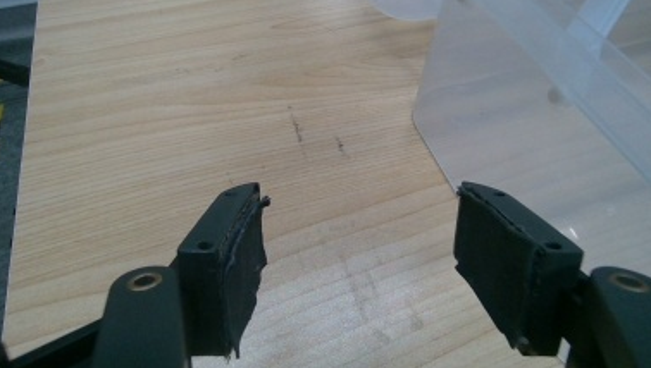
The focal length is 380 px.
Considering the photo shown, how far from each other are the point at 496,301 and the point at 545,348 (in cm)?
1.3

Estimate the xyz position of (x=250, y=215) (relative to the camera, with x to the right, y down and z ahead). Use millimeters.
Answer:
(-18, 8, 90)

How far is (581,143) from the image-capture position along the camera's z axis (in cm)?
12.1

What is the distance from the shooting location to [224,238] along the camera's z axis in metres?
0.074

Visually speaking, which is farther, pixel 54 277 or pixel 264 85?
pixel 264 85

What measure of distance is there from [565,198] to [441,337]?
0.244ft

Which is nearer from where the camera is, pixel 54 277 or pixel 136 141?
pixel 54 277

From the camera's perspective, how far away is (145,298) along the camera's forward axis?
0.061 meters

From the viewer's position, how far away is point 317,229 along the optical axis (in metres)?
0.184

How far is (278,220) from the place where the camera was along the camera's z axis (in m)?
0.187

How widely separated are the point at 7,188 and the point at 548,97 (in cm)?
110.6

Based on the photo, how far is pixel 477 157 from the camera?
6.86 inches

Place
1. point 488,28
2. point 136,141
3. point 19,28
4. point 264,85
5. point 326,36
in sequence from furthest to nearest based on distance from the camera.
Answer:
point 19,28
point 326,36
point 264,85
point 136,141
point 488,28

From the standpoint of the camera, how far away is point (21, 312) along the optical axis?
15.8cm

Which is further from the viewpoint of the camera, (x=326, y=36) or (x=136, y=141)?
(x=326, y=36)

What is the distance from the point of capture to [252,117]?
0.734ft

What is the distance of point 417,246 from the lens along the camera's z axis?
18.1 cm

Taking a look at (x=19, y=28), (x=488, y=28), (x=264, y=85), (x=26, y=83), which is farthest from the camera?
(x=19, y=28)

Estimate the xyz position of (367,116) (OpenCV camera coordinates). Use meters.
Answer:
(0.025, -0.041, 0.227)

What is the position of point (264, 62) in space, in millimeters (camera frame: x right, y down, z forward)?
(-41, -81, 251)

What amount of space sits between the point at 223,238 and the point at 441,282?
127 mm

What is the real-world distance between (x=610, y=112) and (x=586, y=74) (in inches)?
0.51

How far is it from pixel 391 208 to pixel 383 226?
0.037 ft
